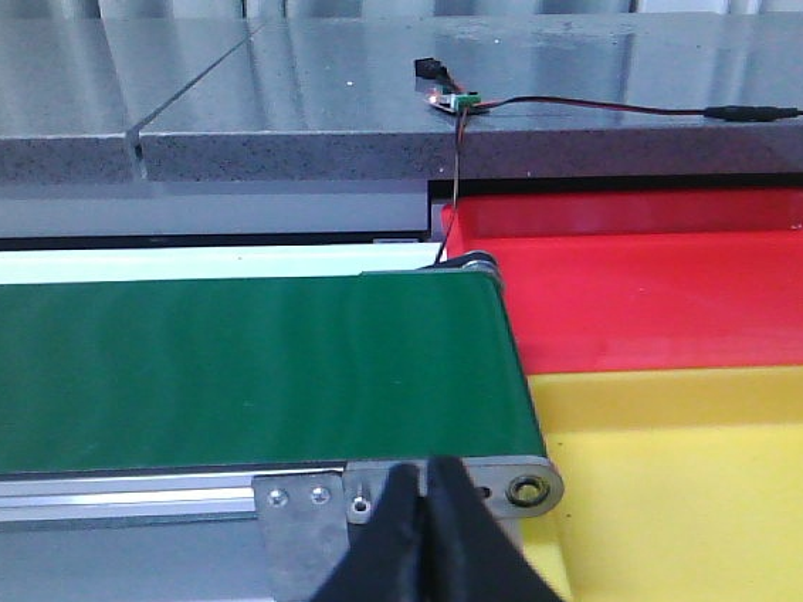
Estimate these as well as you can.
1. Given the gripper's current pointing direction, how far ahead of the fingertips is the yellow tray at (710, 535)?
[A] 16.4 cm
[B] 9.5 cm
A
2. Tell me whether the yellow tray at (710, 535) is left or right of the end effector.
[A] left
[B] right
B
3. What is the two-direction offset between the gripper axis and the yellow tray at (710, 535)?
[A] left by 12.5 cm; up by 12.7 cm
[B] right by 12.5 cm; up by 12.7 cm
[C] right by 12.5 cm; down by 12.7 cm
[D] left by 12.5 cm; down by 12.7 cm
C
